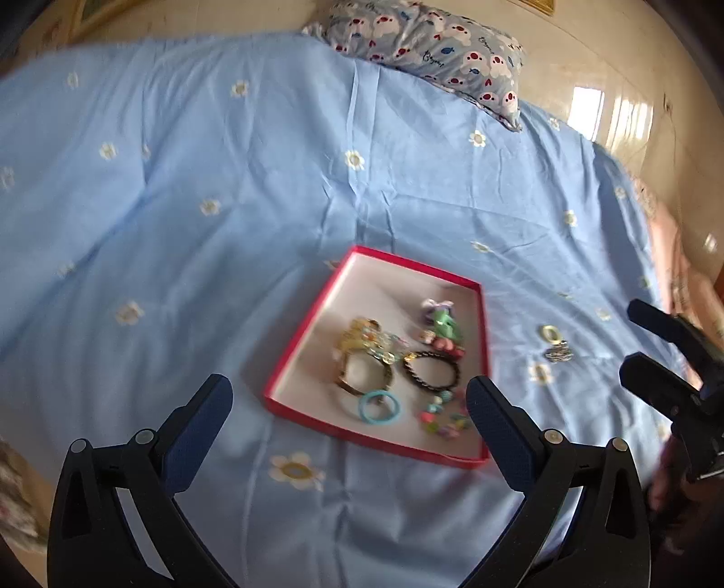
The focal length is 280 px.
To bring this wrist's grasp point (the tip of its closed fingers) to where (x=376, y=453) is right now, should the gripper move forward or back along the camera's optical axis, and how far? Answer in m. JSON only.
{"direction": "forward", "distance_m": 0.092}

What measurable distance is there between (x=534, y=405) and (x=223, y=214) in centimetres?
62.6

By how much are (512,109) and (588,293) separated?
49.5 centimetres

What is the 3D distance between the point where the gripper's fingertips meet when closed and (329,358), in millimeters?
172

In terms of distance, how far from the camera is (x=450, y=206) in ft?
1.912

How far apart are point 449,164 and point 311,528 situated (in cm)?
69.2

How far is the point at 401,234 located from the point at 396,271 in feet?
0.397

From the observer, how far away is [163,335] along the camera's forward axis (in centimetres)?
29.8

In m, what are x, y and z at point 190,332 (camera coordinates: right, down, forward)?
(-0.200, 0.044, 0.309)

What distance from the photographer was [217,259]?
420 mm

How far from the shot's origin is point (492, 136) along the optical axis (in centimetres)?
55.2

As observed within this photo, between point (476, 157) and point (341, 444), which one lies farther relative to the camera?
point (476, 157)

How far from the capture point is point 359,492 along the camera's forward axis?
0.628 feet

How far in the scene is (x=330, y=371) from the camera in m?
0.285

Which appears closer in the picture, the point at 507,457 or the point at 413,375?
the point at 507,457

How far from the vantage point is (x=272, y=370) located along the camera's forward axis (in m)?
0.268

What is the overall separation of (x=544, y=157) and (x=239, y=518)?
2.982ft

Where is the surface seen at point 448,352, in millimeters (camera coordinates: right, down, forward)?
(120, 66, 318)

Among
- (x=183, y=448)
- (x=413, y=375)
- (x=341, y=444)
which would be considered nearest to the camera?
(x=183, y=448)

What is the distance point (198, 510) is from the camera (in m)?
0.148

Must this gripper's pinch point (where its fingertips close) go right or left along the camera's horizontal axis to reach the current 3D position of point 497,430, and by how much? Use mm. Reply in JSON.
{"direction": "right", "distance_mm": 51}

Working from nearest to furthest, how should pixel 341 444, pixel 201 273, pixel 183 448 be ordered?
pixel 183 448 < pixel 341 444 < pixel 201 273

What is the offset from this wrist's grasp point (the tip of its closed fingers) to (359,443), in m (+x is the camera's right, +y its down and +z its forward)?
(0.010, 0.094, 0.093)

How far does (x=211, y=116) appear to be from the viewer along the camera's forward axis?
1.635ft

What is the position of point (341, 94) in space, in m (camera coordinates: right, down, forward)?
(-0.018, -0.448, 0.498)

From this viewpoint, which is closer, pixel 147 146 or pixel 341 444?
pixel 341 444

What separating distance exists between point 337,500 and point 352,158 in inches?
22.97
